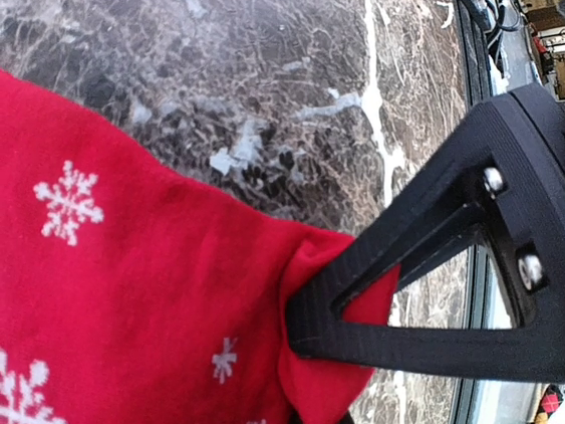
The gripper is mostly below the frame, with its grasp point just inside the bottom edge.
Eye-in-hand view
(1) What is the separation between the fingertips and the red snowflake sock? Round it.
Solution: 0.05 m
